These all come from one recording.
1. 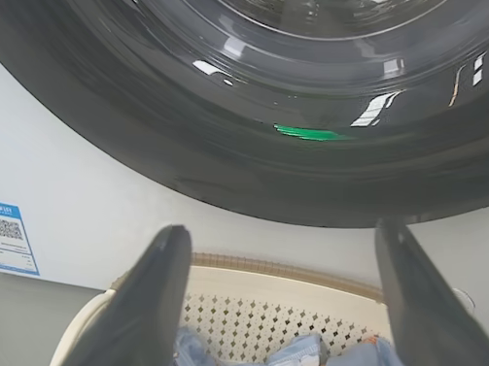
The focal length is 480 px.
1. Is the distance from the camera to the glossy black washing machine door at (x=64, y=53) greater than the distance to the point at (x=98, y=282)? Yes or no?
no
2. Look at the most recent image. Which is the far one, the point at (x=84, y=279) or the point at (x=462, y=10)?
Farther: the point at (x=84, y=279)
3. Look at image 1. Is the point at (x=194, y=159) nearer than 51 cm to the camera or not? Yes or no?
yes
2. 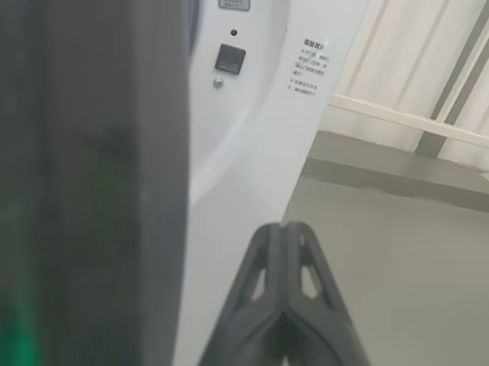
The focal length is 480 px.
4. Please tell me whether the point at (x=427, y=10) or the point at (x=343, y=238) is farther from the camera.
The point at (x=427, y=10) is further.
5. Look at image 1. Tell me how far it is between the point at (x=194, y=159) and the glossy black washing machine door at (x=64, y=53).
approx 10.9 cm
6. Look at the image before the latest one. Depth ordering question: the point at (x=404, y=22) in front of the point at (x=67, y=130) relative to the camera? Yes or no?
yes
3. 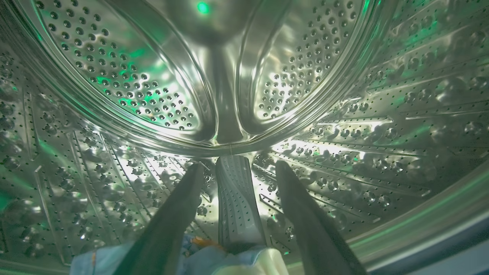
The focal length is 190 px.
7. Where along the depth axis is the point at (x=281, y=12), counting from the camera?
Maybe 24.1 cm.
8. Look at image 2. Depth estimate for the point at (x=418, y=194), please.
Looks like 155.1 cm.
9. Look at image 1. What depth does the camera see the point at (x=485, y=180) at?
The depth is 30.8 cm.
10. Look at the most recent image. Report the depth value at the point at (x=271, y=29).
Estimated at 25.4 cm.
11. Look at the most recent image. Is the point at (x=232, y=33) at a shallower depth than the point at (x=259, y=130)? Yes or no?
yes
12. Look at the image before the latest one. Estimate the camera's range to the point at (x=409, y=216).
Depth: 141.7 cm.
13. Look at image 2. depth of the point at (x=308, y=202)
Depth: 127.3 cm.
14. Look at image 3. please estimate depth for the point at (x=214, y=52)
The point at (x=214, y=52) sits about 25.5 cm away.
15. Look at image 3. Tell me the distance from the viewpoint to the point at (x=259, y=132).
Roughly 35.1 cm from the viewpoint.
